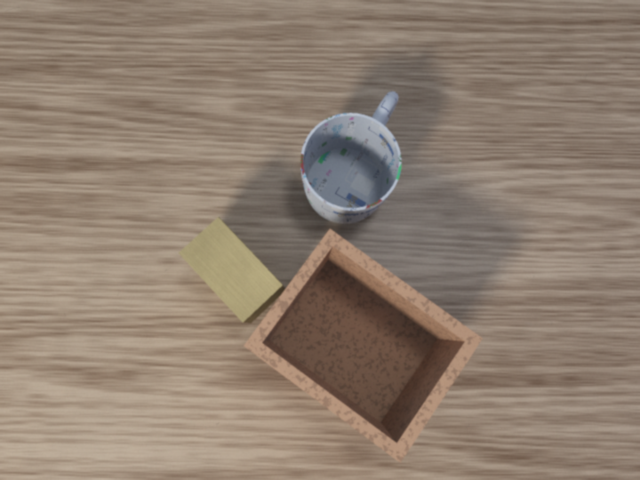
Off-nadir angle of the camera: 9 degrees
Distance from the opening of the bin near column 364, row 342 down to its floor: 8 cm
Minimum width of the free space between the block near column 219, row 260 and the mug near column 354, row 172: 6 cm
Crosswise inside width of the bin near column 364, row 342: 8 cm
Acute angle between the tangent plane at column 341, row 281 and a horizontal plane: 0 degrees
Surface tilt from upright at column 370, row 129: 1 degree
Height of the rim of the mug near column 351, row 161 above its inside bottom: 7 cm
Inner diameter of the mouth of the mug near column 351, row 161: 7 cm
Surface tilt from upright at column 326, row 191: 90 degrees
